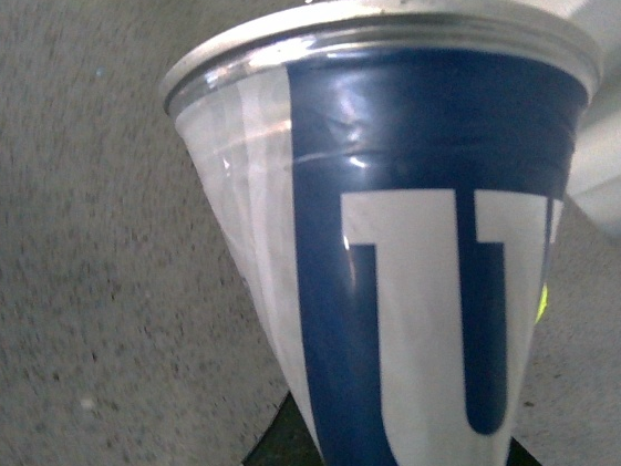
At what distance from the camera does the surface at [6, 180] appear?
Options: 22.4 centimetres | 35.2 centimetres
22.4 centimetres
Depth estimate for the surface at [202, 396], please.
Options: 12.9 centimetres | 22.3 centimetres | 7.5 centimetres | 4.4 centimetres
22.3 centimetres
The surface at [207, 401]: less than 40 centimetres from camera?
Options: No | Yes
Yes
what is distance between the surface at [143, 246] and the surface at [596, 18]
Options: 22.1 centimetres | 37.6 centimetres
37.6 centimetres
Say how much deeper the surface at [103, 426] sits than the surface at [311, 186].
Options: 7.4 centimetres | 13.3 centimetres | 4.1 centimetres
13.3 centimetres
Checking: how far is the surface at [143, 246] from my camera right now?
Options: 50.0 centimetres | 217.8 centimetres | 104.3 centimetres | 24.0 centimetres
24.0 centimetres
